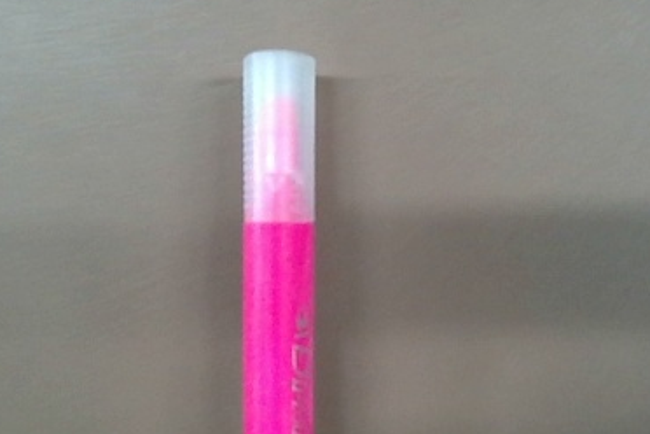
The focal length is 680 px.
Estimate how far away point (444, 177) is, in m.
0.162
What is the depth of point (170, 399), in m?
0.173
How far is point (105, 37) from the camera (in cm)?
15.7
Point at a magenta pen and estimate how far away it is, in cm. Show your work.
Location: (278, 83)
Opposite edges: (243, 355), (313, 355)
Span in the image = 313 - 243 = 70 px
Real span ≈ 1.5 cm
Depth = focal length * real span / span in the image = 680 * 1.5 / 70 = 14.6 cm
